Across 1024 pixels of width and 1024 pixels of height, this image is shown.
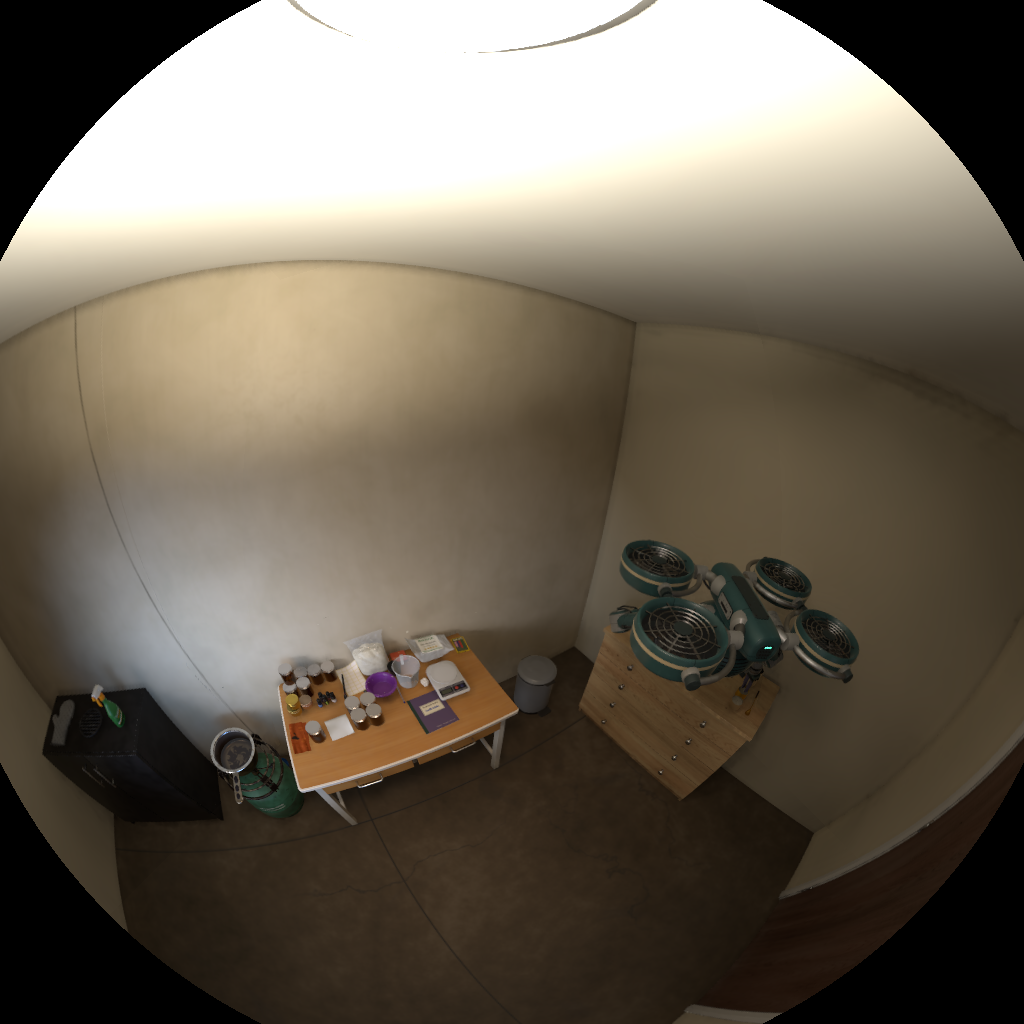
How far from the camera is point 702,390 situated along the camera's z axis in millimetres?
1498

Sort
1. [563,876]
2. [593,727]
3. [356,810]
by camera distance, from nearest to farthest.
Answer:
[563,876] < [356,810] < [593,727]

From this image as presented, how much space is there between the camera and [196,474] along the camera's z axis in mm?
824

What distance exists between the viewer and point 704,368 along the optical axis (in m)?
1.456

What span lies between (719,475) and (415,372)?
1.490 m

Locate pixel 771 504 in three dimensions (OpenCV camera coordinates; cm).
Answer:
(122.4, -3.5, 129.9)

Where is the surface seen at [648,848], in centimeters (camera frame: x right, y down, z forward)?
(74.4, 183.5, 111.7)

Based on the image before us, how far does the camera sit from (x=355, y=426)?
1130mm

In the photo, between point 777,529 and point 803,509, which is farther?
point 777,529

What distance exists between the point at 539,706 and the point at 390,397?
6.592 feet

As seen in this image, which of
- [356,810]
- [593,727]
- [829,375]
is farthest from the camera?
[593,727]

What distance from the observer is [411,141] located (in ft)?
0.945

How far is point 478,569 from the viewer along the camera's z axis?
174.2 centimetres

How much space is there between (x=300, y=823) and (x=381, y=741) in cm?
94.9

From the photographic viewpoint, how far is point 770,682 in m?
1.310

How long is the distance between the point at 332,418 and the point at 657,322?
1690 millimetres

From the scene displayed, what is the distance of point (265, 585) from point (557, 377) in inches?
62.96

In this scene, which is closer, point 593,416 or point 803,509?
point 803,509

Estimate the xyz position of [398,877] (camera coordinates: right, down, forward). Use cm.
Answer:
(-55.8, 179.7, 92.5)

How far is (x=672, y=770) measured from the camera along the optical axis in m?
1.409

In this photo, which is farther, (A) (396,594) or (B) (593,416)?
(B) (593,416)

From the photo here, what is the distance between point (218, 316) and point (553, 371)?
1.420 metres

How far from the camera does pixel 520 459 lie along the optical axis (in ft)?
5.336
